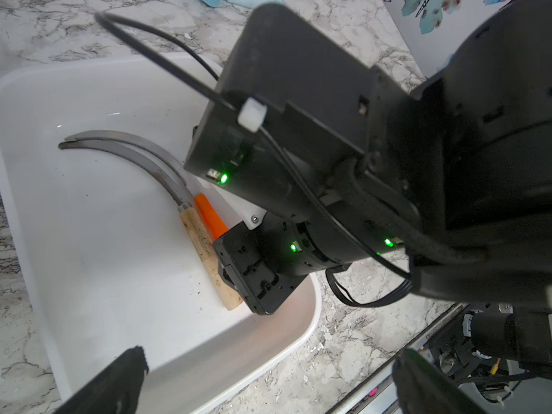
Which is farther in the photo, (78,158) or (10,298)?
(78,158)

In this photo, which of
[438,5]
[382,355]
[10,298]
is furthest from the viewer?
[438,5]

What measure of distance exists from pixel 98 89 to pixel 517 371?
71.8 cm

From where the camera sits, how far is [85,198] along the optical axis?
0.292m

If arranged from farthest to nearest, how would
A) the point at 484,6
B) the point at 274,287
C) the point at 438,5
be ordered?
the point at 438,5, the point at 484,6, the point at 274,287

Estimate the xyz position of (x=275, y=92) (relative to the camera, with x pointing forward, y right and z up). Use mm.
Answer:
(73, 0, 30)

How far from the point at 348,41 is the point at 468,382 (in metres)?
0.634

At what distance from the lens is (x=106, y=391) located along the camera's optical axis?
69 millimetres

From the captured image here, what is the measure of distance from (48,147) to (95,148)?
0.159 feet

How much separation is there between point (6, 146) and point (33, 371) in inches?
8.01

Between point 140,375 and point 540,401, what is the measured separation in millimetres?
680

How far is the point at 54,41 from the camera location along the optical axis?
33.6 cm

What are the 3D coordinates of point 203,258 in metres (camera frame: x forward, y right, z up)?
(0.306, -0.090, -0.060)

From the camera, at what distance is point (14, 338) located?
235mm

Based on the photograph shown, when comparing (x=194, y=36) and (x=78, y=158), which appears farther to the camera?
(x=194, y=36)

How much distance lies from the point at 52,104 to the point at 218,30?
0.927 feet

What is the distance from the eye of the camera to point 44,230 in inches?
10.58

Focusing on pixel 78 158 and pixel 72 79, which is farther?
pixel 78 158

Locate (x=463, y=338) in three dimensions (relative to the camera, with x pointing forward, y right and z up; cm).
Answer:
(42.1, 30.3, -20.0)

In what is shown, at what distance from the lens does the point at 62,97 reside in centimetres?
28.7

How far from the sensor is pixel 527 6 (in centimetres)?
8.2

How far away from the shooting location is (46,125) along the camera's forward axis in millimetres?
295

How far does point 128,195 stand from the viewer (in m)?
0.310
